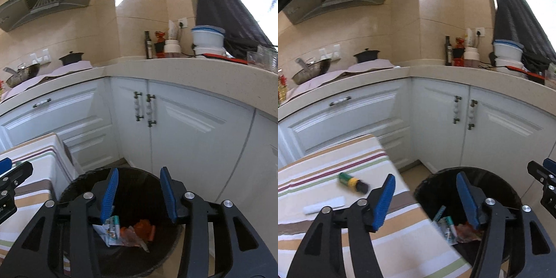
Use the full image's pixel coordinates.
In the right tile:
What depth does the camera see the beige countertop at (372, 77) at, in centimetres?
58.1
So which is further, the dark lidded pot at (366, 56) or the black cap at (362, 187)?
dark lidded pot
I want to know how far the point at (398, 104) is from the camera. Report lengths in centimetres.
74.7
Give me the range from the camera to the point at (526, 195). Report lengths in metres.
0.318
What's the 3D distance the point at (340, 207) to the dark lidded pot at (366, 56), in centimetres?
89.8
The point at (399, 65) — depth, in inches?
38.9
